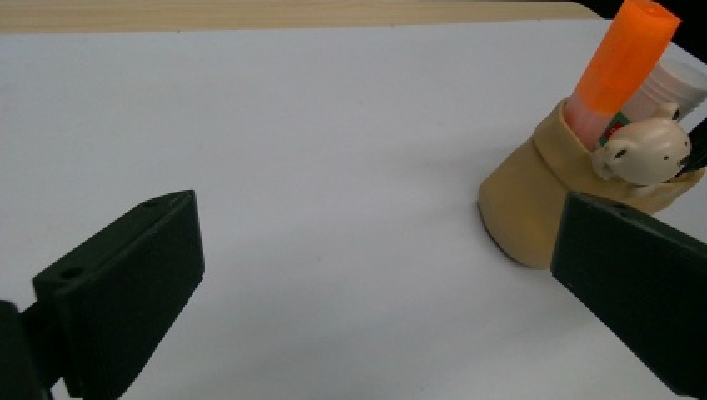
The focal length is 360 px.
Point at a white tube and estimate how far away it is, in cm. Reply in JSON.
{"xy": [672, 89], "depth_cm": 16.2}
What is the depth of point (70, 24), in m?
0.309
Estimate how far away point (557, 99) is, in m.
0.335
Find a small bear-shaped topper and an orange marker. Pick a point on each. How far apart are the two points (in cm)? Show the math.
Small bear-shaped topper: at (647, 150), depth: about 13.8 cm
Orange marker: at (622, 64), depth: about 14.3 cm
Offset in the image plane: about 3.6 cm
Depth offset = 14.3 - 13.8 = 0.5 cm
Straight-line distance = sqrt(offset in the image plane^2 + depth offset^2) = sqrt(3.6^2 + 0.5^2) = 3.6 cm
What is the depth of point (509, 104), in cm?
31.6
